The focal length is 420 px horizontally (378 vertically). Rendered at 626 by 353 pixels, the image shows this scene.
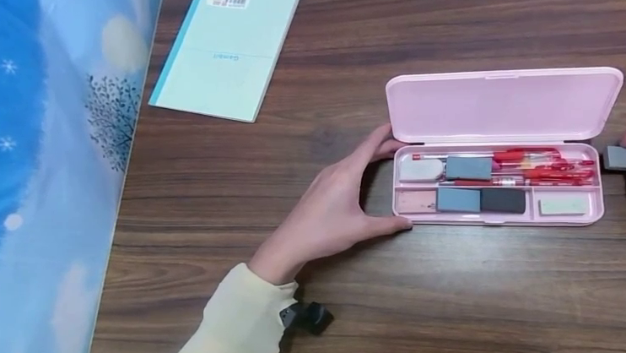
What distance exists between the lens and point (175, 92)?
1.799ft

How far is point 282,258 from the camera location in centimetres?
36.3

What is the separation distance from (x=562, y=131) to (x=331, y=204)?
240 mm

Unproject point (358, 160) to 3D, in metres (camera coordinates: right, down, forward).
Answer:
(0.043, -0.016, 0.388)

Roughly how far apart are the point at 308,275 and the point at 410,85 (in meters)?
0.237

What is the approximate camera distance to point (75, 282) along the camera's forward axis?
0.471 meters

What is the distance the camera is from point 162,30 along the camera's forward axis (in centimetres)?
59.0

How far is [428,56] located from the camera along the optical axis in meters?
0.482

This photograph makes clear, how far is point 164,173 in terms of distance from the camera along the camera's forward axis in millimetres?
529

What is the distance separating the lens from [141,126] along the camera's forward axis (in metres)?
0.560

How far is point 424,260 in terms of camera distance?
41.3 cm

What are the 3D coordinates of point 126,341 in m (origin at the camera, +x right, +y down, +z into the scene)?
(-0.195, 0.195, 0.477)

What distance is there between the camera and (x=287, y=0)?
0.552 m

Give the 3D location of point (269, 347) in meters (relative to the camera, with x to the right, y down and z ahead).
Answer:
(-0.036, 0.165, 0.373)

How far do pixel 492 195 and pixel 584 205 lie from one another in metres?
0.088

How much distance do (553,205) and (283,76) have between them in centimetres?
34.4

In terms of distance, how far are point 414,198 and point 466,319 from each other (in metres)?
0.141
